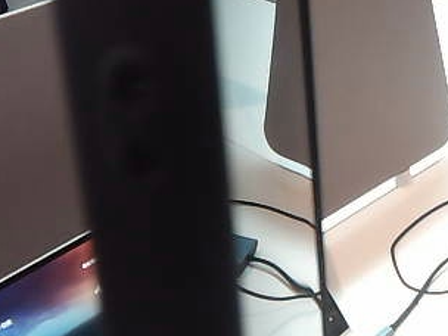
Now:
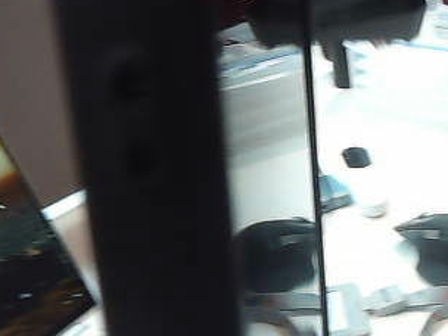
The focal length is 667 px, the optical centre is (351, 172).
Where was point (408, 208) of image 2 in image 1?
out of view
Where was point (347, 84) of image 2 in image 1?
out of view
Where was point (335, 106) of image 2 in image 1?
out of view
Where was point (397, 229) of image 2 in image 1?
out of view
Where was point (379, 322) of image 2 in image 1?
out of view
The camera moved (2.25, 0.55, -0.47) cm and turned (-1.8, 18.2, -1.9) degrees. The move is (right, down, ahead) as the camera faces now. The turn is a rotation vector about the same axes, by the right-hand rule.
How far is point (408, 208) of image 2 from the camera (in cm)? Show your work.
In image 1: out of view, so can't triangulate
Depth: about 71.4 cm
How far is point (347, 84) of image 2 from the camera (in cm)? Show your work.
In image 1: out of view, so can't triangulate
Depth: about 101.7 cm
